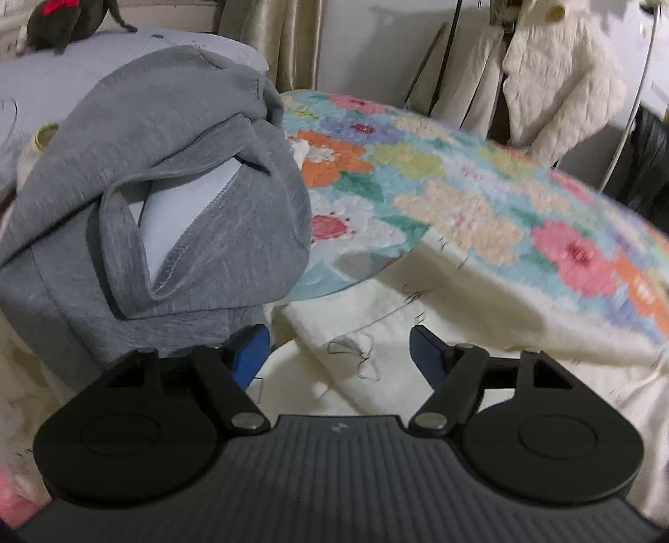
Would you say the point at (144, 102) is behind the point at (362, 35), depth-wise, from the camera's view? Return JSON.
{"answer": false}
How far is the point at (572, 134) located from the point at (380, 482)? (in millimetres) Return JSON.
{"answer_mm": 1047}
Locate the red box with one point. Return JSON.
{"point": null}
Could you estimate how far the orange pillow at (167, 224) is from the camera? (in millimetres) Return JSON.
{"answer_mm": null}
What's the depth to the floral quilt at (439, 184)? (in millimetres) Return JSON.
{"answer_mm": 395}
